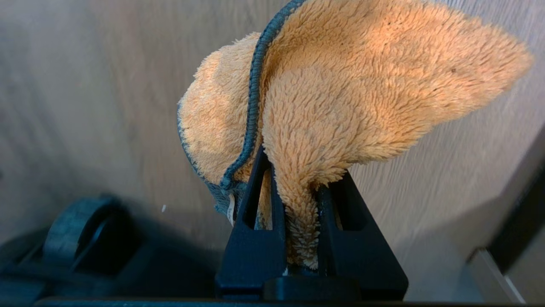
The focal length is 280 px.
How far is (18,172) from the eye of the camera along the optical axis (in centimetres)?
50.5

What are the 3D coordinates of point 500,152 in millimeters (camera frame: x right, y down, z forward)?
(344, 0, 401)

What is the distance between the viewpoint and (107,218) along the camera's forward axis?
1.547 feet

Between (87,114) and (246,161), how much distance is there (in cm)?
41.8

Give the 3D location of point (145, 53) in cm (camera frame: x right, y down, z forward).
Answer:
(-17.2, -13.5, 36.7)

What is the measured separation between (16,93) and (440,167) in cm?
67.0

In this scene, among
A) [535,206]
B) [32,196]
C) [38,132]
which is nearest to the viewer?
[535,206]

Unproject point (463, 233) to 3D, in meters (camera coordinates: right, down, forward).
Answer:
(0.351, 0.148, 0.491)

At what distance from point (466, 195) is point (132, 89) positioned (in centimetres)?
55.4

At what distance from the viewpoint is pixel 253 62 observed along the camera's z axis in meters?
0.10

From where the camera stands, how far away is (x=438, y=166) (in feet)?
1.39

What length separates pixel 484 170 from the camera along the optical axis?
1.373ft

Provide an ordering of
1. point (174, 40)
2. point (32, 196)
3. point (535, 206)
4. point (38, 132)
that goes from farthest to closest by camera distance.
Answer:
point (32, 196)
point (38, 132)
point (535, 206)
point (174, 40)

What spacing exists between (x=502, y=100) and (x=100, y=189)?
2.177ft

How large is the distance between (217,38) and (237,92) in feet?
0.87

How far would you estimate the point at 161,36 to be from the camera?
1.162ft

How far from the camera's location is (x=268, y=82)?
0.361 ft

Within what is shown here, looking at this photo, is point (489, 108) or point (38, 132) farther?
point (38, 132)

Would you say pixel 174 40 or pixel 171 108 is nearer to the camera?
pixel 174 40

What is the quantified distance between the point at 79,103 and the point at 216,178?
402 millimetres

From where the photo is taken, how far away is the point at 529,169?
40.8cm

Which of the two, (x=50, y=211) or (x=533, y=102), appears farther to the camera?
(x=50, y=211)

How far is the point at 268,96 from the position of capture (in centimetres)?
10.8
